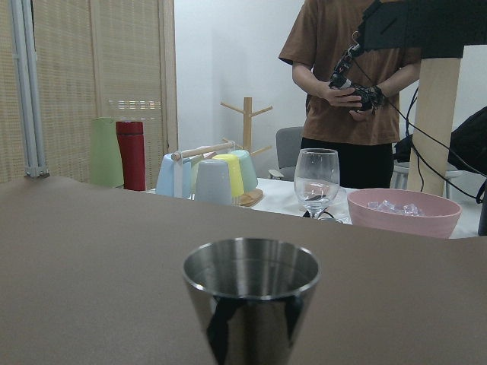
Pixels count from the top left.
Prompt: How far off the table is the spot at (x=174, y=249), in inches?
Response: 0.0

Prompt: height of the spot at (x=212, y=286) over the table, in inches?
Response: 4.0

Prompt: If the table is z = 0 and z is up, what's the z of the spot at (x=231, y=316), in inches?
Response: 4.1

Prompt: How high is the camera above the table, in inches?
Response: 6.8

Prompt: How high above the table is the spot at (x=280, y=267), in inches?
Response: 4.3

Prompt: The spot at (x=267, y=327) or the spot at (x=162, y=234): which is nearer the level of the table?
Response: spot at (x=162, y=234)

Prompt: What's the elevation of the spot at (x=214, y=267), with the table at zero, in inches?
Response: 4.2

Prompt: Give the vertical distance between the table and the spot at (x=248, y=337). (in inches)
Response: 3.8

